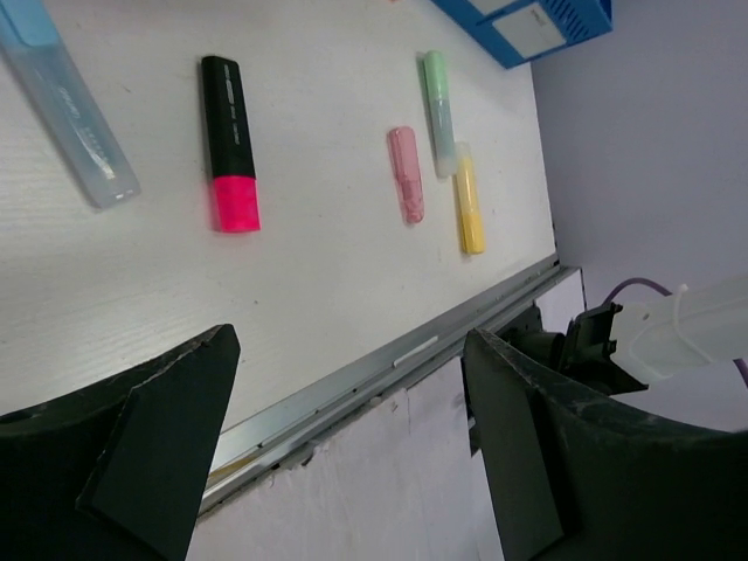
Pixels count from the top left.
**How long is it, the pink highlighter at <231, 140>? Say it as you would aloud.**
Eleven centimetres.

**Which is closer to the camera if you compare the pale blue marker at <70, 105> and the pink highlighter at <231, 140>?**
The pale blue marker.

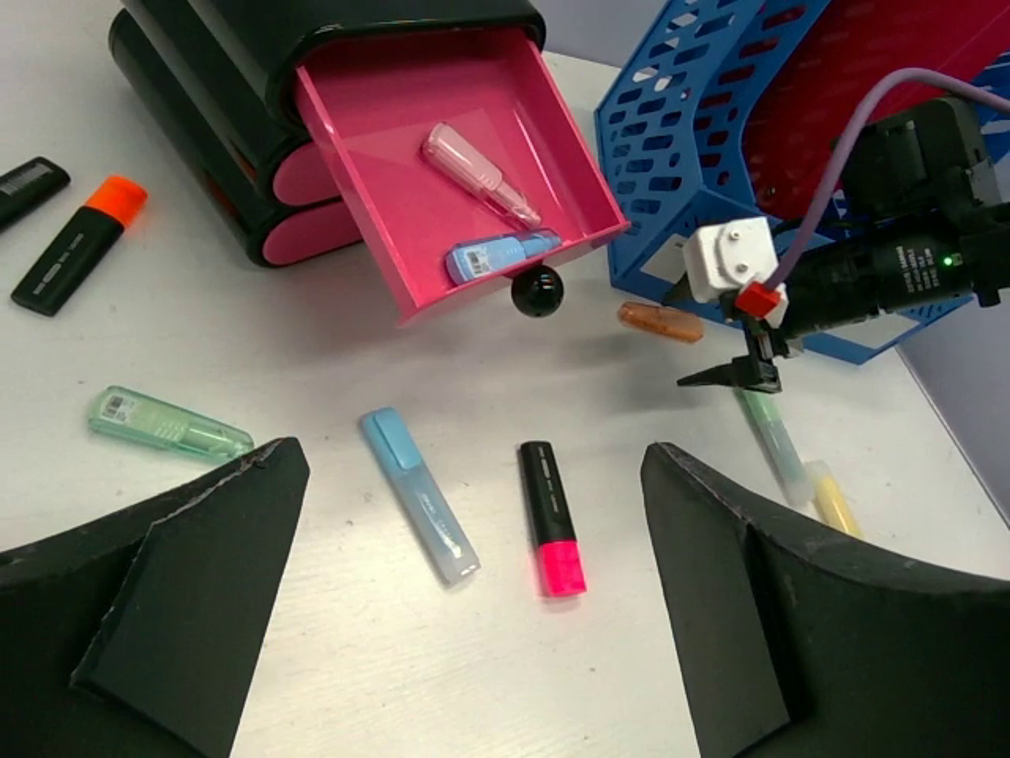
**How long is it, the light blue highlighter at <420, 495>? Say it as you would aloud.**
Twelve centimetres.

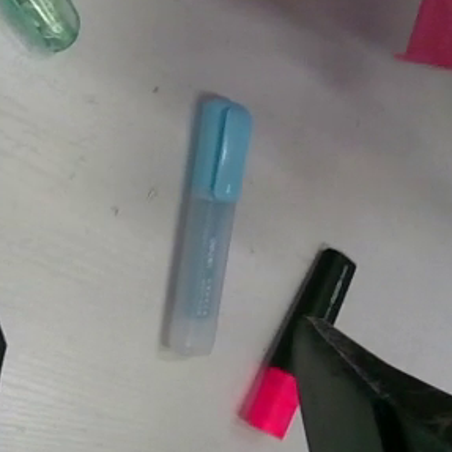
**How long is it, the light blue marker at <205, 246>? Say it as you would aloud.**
Twelve centimetres.

